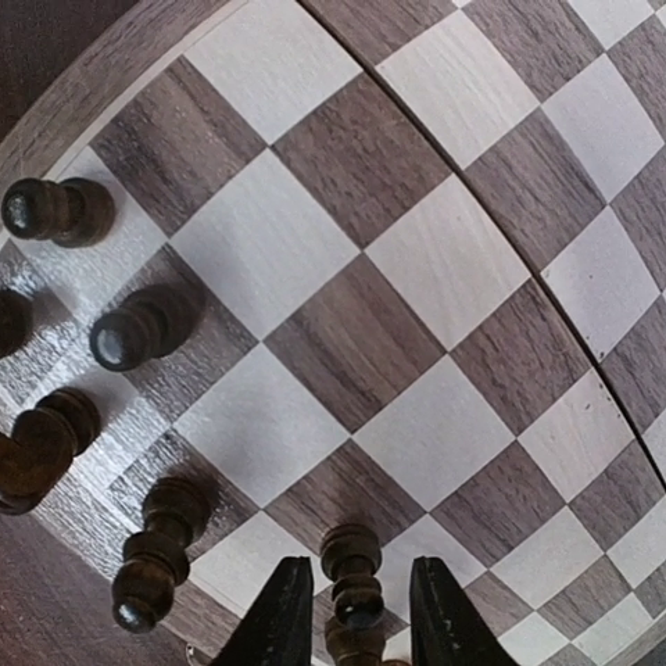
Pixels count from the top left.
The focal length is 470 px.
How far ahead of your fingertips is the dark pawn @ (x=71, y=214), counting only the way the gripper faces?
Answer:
Approx. 0.017m.
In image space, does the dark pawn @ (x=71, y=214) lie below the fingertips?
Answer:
No.
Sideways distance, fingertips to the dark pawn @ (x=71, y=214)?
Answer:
Something like 0.056m left.
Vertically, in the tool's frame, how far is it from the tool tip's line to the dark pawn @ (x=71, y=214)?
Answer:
Nudge it 0.076m up.
